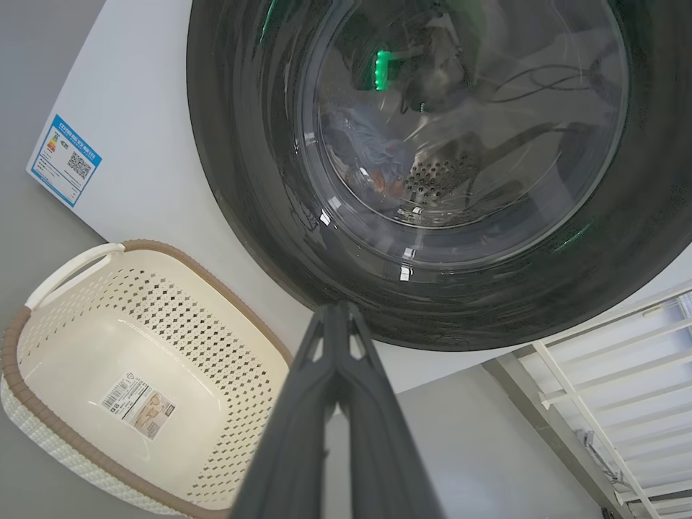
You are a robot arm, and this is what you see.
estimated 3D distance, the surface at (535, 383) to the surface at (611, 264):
38.9 inches.
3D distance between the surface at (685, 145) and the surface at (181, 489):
22.9 inches.
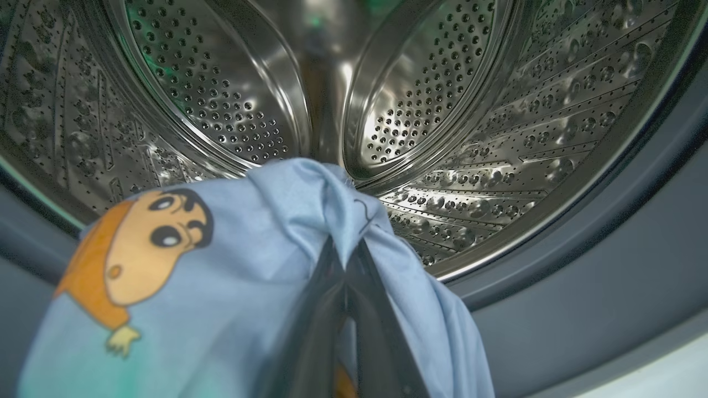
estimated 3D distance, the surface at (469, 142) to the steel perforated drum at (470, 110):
1.9 inches.
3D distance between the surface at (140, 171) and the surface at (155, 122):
3.3 inches.
